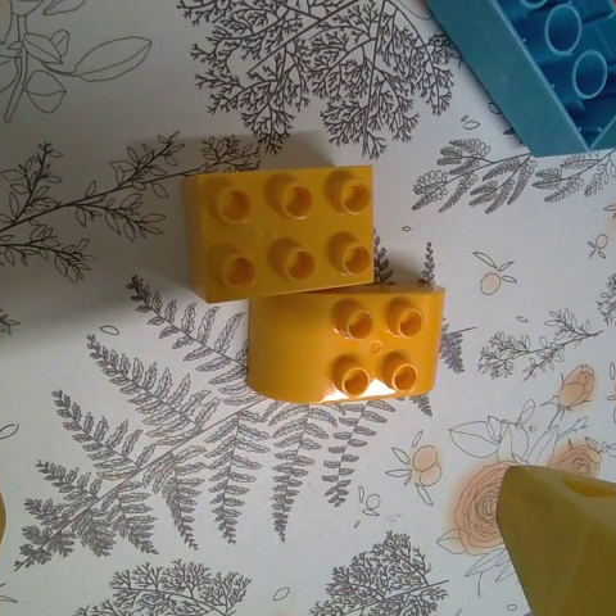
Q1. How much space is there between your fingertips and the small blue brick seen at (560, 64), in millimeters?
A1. 149 mm

